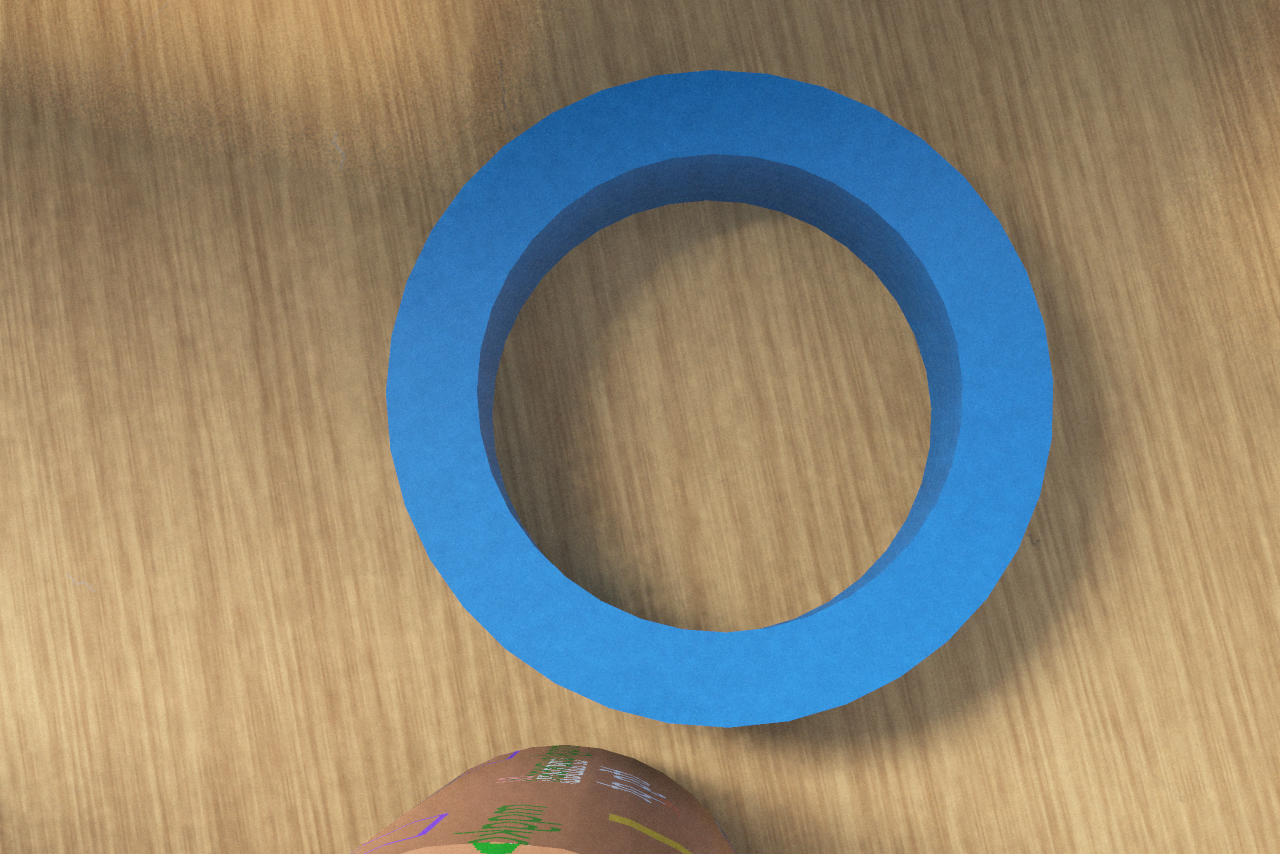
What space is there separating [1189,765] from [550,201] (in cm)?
14.1

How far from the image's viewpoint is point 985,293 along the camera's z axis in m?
0.224

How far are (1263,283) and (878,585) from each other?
9.4 centimetres

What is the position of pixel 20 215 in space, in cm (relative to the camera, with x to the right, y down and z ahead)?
(-10.9, -3.7, 25.1)

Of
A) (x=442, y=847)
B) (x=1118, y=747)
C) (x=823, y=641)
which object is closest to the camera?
(x=442, y=847)

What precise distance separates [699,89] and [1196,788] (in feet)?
0.465

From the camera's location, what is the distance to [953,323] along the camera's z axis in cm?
22.4

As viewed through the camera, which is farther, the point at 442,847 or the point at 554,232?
the point at 554,232

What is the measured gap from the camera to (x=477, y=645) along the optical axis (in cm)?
24.0

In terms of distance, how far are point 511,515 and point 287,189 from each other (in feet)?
0.254

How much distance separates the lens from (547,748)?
225 millimetres

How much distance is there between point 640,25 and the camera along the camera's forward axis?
0.842ft

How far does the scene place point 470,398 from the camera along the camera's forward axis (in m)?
0.222

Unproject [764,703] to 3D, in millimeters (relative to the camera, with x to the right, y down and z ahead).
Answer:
(19, 42, 215)

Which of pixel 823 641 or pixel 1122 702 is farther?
pixel 1122 702

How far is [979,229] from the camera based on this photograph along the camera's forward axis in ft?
0.742

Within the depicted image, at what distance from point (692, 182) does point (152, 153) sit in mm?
97

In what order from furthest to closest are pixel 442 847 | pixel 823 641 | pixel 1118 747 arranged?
1. pixel 1118 747
2. pixel 823 641
3. pixel 442 847

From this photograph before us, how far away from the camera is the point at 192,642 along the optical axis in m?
0.240

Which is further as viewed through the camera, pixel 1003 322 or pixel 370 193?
pixel 370 193

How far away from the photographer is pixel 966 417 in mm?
221

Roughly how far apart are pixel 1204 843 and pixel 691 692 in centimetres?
9.2

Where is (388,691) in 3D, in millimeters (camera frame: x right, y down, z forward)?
(-42, 44, 238)
